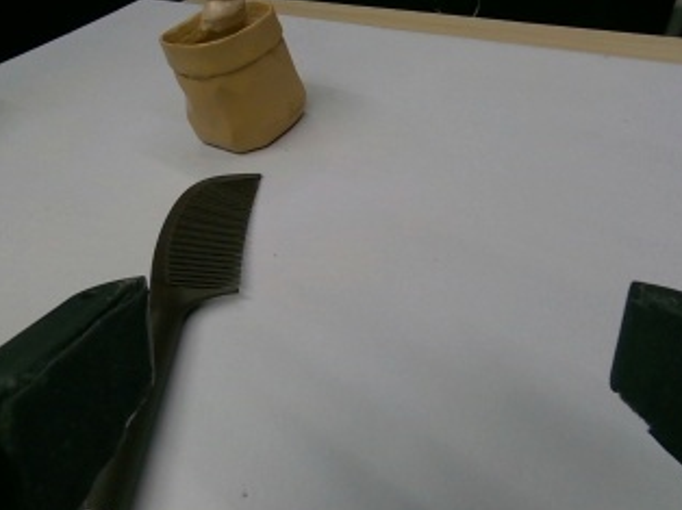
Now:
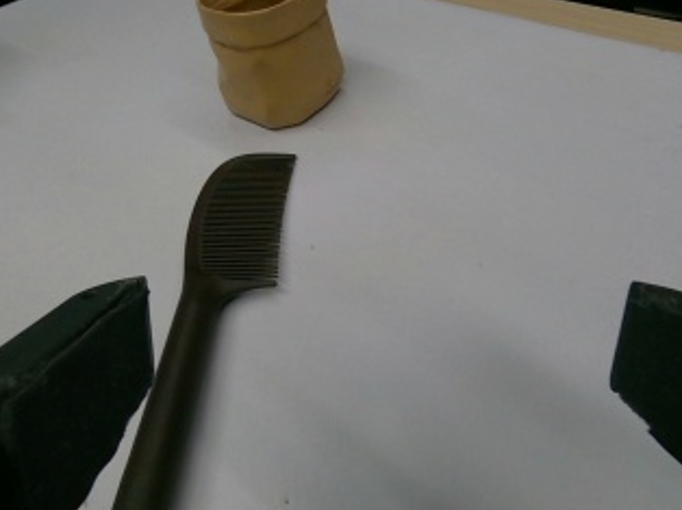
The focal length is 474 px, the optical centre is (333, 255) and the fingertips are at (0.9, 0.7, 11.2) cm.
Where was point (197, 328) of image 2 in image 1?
[161, 335]
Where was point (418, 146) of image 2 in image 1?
[378, 158]
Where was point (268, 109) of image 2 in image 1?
[233, 134]
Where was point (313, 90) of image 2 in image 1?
[275, 113]
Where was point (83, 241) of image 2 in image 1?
[58, 265]
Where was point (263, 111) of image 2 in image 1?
[229, 136]
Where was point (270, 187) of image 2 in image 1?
[236, 204]
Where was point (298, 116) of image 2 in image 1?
[263, 139]
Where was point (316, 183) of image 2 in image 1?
[280, 198]
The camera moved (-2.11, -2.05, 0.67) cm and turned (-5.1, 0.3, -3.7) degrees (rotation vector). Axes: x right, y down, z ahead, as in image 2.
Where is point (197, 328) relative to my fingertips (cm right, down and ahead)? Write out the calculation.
Same point in image 1: (161, 335)
Lens distortion: small
Corrected for the turn = (161, 335) rotated by (5.1, -0.3, 3.7) degrees = (156, 281)
Parallax in y = 281 - 328 = -47 px
Pixels from centre = 281 - 255 = 26 px
Depth = (focal length · move down - pixels from centre · move ahead) / parallax = (474 · (-2.05) - 26 · 0.67) / (-47) = (-971.7 - 17.42) / (-47) = -989.12 / (-47) = 21.0 cm
Right of the camera = (x - centre x) · depth / focal length = (197 - 333) · 21.0 / 474 = -6.0 cm
Down from the camera = (y - centre y) · depth / focal length = (328 - 255) · 21.0 / 474 = 3.2 cm
Offset = (right, down, depth) - fingertips = (-6.0, 3.2, 21.0) - (0.9, 0.7, 11.2) = (-6.9, 2.5, 9.8) cm
Would the fingertips close on that exact spot? no
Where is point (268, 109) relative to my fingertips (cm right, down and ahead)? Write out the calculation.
Same point in image 1: (233, 134)
Lens distortion: small
Corrected for the turn = (233, 134) rotated by (5.1, -0.3, 3.7) degrees = (237, 81)
Parallax in x = 237 - 268 = -31 px
Pixels from centre = 237 - 333 = -96 px
Depth = (focal length · move right - pixels from centre · move ahead) / parallax = (474 · (-2.11) - (-96) · 0.67) / (-31) = (-1000.14 - (-64.32)) / (-31) = -935.82 / (-31) = 30.2 cm
Right of the camera = (x - centre x) · depth / focal length = (268 - 333) · 30.2 / 474 = -4.1 cm
Down from the camera = (y - centre y) · depth / focal length = (109 - 255) · 30.2 / 474 = -9.3 cm
Offset = (right, down, depth) - fingertips = (-4.1, -9.3, 30.2) - (0.9, 0.7, 11.2) = (-5.0, -10.0, 19.0) cm
Would the fingertips close on that exact spot? no
